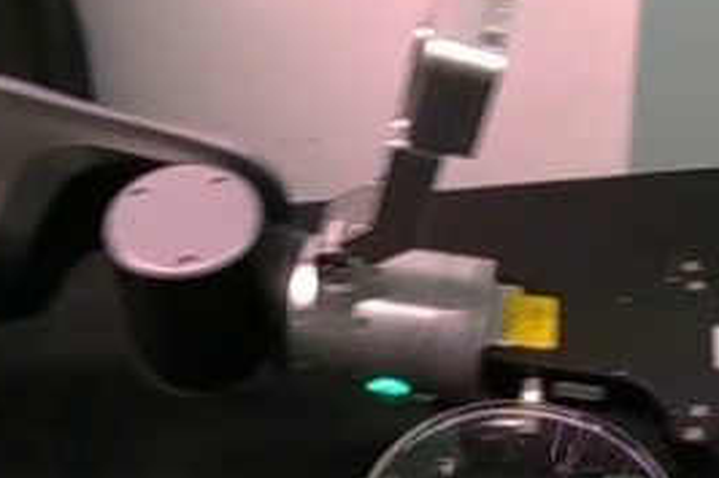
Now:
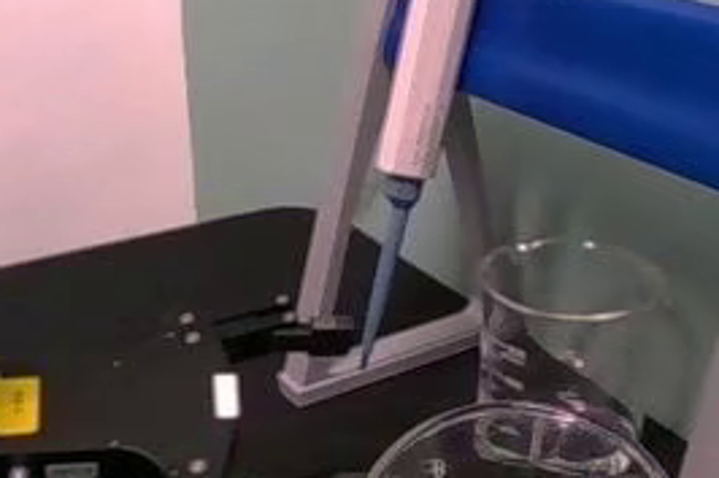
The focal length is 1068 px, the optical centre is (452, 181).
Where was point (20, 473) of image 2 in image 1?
[534, 384]
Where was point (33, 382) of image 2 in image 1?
[552, 302]
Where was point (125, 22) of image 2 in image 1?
out of view
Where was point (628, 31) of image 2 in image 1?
out of view
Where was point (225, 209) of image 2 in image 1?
[659, 164]
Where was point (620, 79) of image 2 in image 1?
out of view
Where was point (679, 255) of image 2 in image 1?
out of view
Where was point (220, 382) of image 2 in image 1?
out of view
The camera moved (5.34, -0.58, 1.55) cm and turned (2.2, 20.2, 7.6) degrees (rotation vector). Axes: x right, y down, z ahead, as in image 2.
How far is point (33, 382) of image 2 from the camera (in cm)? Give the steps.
Same point in image 1: (552, 302)
Lens distortion: small
Corrected for the turn = (552, 302) rotated by (-2.2, -20.2, -7.6) degrees = (188, 359)
Parallax in x = 188 - 33 = 155 px
Pixels from centre = 188 - 452 = -264 px
Depth = (focal length * move right - pixels from centre * move ahead) / parallax = (1068 * 5.34 - (-264) * 1.55) / 155 = (5703.12 - (-409.2)) / 155 = 6112.32 / 155 = 39.4 cm
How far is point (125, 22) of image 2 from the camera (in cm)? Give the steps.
Same point in image 1: out of view, so can't triangulate
Depth ≈ 107.3 cm
